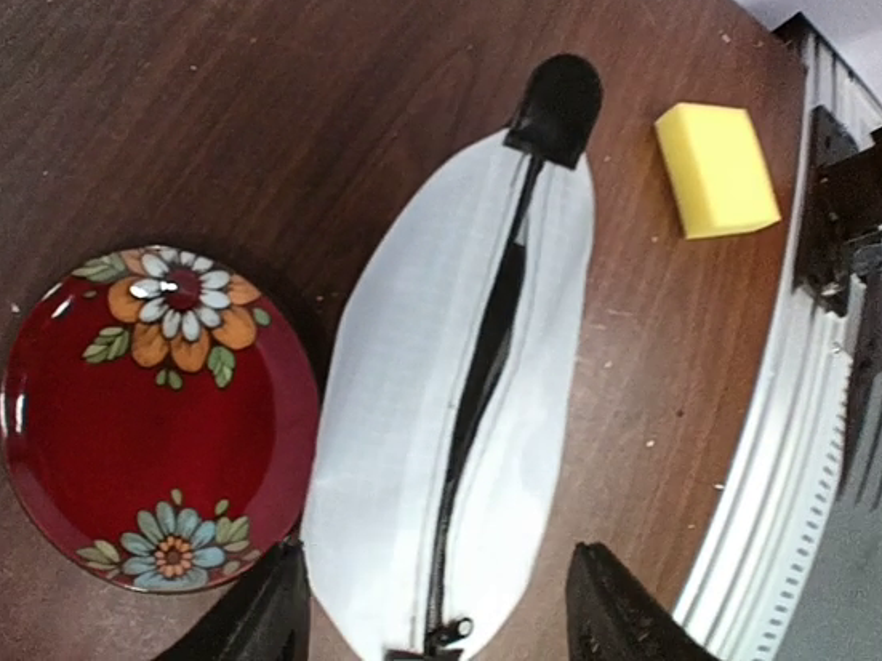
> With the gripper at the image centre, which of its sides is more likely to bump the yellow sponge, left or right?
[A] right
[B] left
[A]
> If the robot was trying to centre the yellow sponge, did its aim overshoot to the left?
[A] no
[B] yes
[B]
